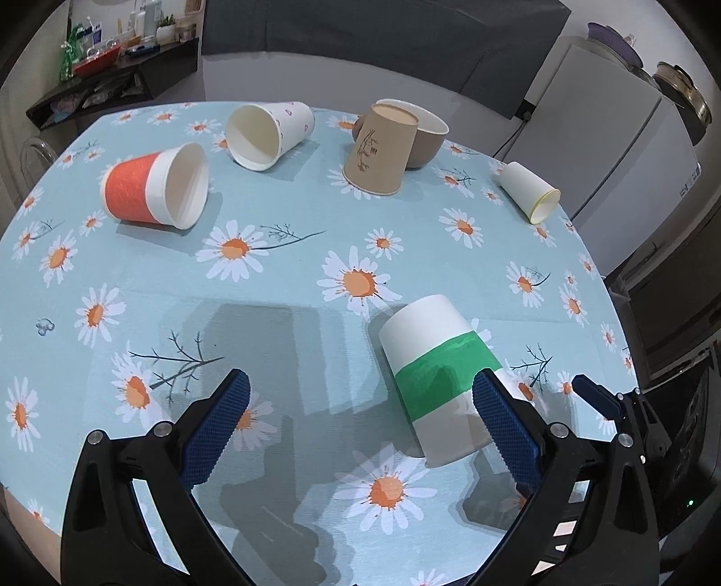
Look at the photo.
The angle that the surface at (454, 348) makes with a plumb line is 68 degrees.
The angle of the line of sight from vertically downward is 35 degrees.
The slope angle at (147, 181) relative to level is 43 degrees.
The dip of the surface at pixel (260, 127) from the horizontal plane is 78 degrees.
